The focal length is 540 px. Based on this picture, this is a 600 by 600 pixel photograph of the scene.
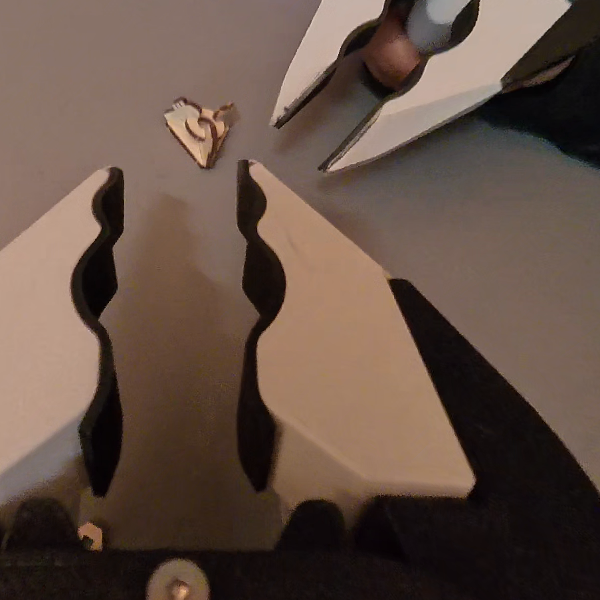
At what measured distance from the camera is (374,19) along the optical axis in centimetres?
17.9

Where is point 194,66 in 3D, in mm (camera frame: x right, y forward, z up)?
(-52, 246, 116)

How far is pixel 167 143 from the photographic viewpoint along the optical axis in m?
0.219

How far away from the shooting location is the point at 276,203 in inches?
4.60

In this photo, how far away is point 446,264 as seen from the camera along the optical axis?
26.8cm

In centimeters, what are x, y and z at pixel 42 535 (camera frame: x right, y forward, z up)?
(-2.8, 5.7, -2.5)

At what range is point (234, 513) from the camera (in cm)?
17.5

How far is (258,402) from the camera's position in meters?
0.079

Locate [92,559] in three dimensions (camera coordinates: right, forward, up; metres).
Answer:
(-0.021, 0.053, -0.025)

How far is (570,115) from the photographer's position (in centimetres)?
33.4

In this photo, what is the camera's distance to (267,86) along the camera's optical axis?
26.4 centimetres

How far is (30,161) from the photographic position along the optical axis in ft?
0.605
